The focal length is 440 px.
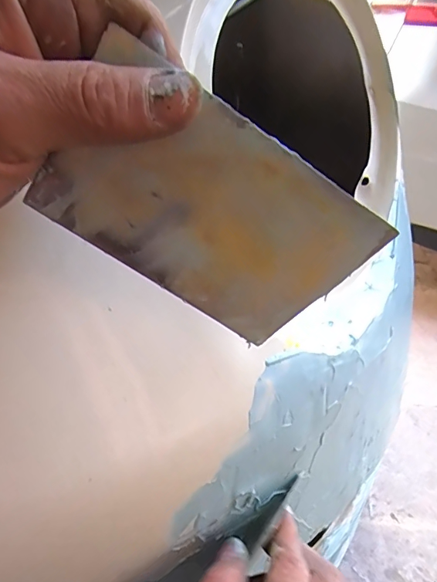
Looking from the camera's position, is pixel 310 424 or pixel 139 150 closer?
pixel 139 150

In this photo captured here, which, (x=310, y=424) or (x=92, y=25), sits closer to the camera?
(x=92, y=25)

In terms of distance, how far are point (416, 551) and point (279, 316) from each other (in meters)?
0.896

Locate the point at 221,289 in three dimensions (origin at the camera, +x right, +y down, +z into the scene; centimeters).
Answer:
(0.1, -0.1, 18.7)

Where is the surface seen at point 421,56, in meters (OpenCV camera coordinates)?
(0.637, -0.733, 1.371)

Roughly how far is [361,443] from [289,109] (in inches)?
35.73

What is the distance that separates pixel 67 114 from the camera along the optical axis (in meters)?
0.137

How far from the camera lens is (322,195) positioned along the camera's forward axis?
17.4 centimetres

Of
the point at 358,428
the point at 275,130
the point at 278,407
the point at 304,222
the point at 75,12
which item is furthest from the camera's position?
the point at 275,130

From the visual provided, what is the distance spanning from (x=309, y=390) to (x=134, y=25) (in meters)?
0.239

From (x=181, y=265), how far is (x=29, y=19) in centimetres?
9.8

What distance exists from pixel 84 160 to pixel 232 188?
0.057 metres

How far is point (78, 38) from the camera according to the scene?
0.489 ft

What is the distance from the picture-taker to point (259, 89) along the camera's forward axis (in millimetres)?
1055

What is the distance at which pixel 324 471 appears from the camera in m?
0.375

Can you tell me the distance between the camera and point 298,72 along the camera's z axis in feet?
3.424

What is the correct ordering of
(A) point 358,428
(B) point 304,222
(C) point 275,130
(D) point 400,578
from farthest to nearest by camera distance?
1. (C) point 275,130
2. (D) point 400,578
3. (A) point 358,428
4. (B) point 304,222

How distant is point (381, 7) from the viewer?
4.632ft

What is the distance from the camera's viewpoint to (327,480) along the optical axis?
390 mm

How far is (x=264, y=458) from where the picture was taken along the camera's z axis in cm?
29.4

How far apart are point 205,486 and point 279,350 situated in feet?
0.317

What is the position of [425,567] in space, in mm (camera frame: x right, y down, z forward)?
(390, 521, 825)

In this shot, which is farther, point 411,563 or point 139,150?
point 411,563
